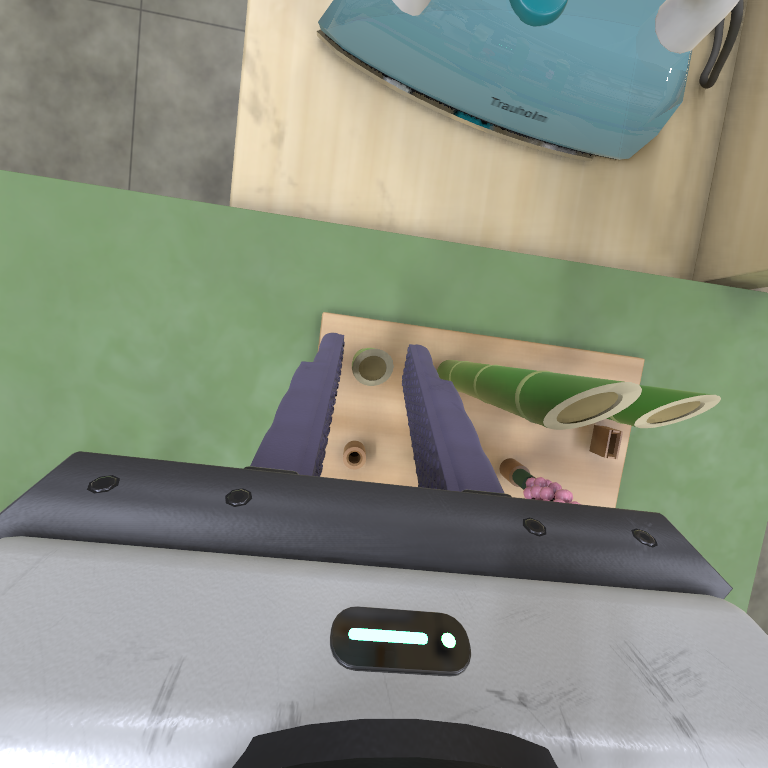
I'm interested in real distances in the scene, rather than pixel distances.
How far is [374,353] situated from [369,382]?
32 mm

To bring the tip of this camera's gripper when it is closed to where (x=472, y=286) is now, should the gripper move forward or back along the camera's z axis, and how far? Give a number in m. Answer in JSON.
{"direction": "forward", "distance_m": 0.102}

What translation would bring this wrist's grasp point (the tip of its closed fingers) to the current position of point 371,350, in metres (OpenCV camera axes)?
(-0.001, -0.002, -0.025)

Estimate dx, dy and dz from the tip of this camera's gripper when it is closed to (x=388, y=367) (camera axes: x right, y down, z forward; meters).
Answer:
(0.008, 0.005, -0.012)

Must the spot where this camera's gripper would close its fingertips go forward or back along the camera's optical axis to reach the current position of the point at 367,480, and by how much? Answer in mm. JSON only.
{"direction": "forward", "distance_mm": 103}

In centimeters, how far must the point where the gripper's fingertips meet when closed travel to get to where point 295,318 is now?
12.1

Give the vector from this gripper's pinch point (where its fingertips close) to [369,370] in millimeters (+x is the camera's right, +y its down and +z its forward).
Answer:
(-2, 7, -5)

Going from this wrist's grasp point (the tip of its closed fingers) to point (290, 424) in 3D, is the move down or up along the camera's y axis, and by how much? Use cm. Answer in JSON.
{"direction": "down", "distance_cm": 2.7}

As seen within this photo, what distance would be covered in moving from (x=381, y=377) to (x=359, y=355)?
25 millimetres

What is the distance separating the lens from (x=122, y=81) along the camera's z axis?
1053 millimetres

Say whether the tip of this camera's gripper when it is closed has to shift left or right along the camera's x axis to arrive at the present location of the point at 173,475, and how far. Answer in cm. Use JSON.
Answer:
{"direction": "left", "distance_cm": 3.5}

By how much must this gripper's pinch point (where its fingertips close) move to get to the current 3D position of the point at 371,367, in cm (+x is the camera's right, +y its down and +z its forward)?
(-0.1, 0.5, -0.8)

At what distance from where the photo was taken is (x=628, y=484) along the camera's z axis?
1.112 ft

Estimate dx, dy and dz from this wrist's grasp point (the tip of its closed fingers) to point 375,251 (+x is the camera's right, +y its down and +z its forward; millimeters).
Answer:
(-1, -94, 93)

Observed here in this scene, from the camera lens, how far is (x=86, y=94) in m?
1.05

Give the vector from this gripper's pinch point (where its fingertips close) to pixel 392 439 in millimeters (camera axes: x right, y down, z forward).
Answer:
(13, 61, 101)

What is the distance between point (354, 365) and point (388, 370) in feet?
0.06

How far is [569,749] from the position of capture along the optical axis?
0.04 metres

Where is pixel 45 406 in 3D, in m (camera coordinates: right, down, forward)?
(-0.268, 0.018, 0.292)

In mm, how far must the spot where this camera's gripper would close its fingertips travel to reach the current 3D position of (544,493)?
147
